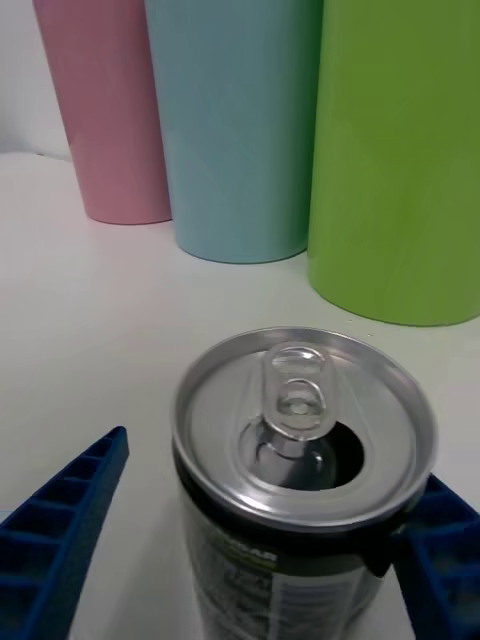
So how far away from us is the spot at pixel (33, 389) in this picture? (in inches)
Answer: 9.1 inches
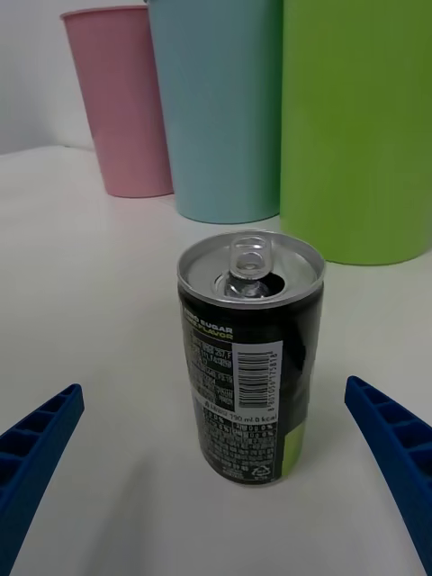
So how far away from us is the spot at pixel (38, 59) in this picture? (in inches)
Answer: 30.6 inches
